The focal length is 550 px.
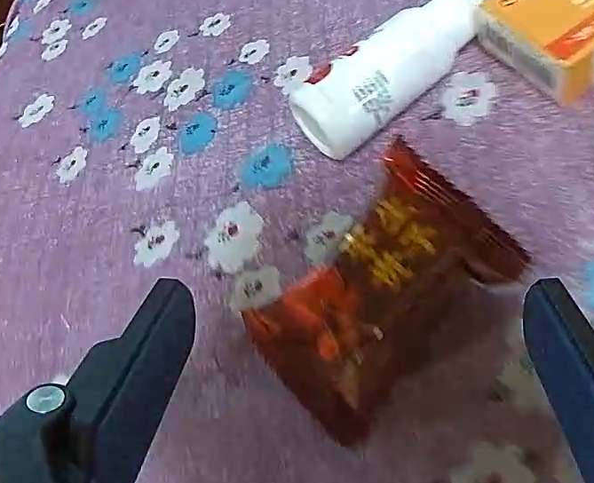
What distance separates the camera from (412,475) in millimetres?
135

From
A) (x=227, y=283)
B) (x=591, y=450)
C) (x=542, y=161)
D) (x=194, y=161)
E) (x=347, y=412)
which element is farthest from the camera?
(x=194, y=161)

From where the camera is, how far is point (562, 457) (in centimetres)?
12.2

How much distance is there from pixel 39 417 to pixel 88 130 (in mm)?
215

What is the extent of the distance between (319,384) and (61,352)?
0.111 meters

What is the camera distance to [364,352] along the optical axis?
0.136m

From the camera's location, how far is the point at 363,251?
0.139 m

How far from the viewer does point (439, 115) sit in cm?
19.0

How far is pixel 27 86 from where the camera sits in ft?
1.009

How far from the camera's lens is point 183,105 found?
244 mm

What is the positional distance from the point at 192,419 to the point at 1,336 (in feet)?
0.344

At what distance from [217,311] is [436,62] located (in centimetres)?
11.6

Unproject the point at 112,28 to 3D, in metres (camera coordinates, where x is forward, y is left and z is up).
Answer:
(0.312, 0.120, 0.128)

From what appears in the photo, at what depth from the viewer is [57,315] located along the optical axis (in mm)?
206

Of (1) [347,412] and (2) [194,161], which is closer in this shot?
(1) [347,412]

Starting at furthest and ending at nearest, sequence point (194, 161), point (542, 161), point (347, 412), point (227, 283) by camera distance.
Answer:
1. point (194, 161)
2. point (227, 283)
3. point (542, 161)
4. point (347, 412)

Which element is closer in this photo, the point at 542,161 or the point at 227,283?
the point at 542,161

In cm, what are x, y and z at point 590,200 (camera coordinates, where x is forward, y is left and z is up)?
(15.3, -9.1, 1.0)

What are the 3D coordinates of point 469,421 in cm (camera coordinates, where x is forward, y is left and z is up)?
(13.7, -4.4, -5.0)

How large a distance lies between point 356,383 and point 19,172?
218 millimetres

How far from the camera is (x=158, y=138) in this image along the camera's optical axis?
238 mm

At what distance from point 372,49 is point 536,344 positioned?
0.386 feet
